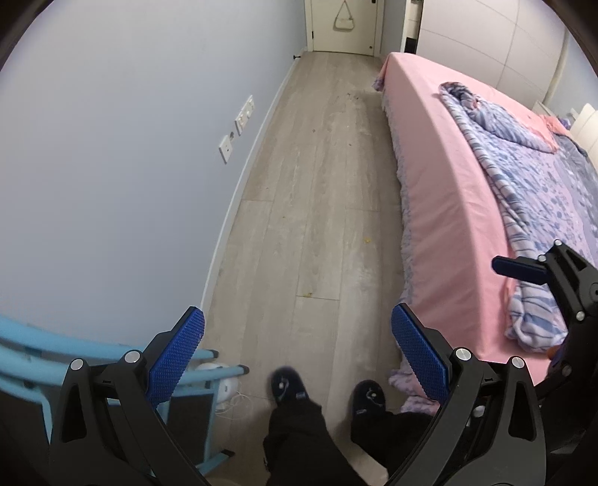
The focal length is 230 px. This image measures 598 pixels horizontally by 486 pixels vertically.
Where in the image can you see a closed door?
(345, 26)

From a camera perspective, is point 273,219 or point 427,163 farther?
point 273,219

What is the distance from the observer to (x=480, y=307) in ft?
1.12

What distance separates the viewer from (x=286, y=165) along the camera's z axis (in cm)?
113.6

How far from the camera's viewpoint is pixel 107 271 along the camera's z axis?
1.163 ft

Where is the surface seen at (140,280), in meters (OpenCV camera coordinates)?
(-0.383, 0.088, 0.464)

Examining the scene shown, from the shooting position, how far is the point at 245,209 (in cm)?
102.7

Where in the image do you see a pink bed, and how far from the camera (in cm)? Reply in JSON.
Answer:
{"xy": [441, 194], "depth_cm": 57.2}

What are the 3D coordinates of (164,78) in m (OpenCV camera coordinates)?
(-0.340, -0.423, 0.399)

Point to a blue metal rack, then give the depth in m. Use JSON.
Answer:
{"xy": [194, 374], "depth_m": 0.431}

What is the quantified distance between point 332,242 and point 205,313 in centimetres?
58.0

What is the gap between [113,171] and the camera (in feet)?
1.12

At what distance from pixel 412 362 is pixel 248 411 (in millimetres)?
820

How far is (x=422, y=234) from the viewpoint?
70.4cm

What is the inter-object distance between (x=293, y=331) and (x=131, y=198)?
661mm

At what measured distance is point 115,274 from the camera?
14.82 inches

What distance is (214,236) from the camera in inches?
33.58

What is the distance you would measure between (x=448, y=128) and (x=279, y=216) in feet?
2.50

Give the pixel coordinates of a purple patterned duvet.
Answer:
(542, 180)

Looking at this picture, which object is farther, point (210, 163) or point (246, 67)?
point (246, 67)

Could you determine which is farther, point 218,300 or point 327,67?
point 327,67
